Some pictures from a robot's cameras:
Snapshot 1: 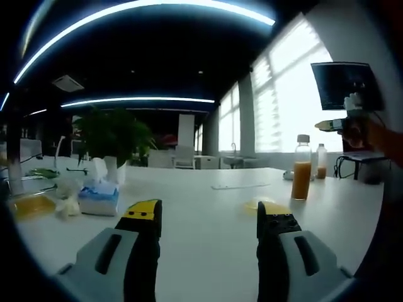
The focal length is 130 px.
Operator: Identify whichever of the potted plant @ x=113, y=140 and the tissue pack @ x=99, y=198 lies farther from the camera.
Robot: The potted plant.
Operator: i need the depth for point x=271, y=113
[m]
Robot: 1.860 m.
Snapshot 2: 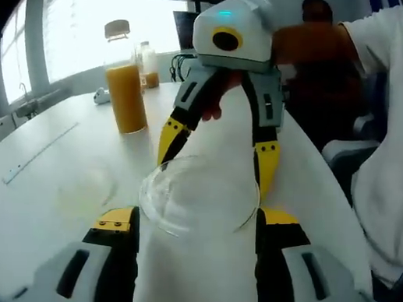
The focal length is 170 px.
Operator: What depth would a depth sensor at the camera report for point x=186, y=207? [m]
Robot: 0.134 m.
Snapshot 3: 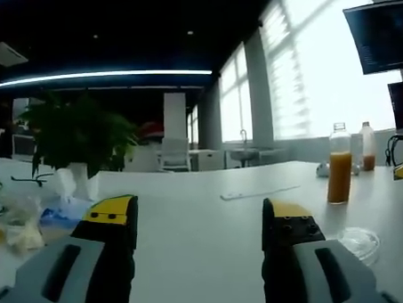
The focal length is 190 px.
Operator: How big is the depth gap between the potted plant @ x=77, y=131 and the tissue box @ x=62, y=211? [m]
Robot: 0.127 m.
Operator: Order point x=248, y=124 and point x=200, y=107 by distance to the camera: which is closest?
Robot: Point x=248, y=124.
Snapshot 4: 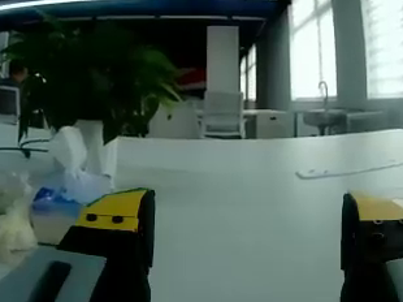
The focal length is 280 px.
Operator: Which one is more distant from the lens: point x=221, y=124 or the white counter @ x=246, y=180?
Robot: Point x=221, y=124.
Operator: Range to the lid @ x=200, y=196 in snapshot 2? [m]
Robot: 0.143 m.
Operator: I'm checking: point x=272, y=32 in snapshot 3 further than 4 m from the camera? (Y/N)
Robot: N.
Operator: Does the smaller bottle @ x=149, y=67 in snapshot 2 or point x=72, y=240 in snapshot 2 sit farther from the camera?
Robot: The smaller bottle @ x=149, y=67 in snapshot 2.
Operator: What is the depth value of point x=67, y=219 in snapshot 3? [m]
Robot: 0.234 m.
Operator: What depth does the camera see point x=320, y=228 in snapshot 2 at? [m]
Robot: 0.117 m.
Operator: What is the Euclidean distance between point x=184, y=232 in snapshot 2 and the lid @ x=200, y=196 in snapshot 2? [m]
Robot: 0.036 m.
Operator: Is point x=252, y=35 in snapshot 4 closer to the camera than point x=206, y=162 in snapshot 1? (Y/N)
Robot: N.
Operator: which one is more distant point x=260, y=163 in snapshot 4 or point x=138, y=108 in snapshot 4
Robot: Point x=260, y=163 in snapshot 4.
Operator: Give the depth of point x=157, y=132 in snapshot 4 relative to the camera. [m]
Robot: 2.496 m.
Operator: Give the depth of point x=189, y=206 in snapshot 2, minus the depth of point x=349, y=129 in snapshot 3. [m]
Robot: -1.014 m.
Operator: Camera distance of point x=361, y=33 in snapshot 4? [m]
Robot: 1.957 m.
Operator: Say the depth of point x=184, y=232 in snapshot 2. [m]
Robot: 0.124 m.
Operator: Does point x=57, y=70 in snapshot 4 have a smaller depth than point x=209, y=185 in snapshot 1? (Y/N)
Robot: Y.
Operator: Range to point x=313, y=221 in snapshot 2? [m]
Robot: 0.126 m.
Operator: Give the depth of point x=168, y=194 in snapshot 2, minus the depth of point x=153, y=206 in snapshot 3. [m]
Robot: -0.376 m.
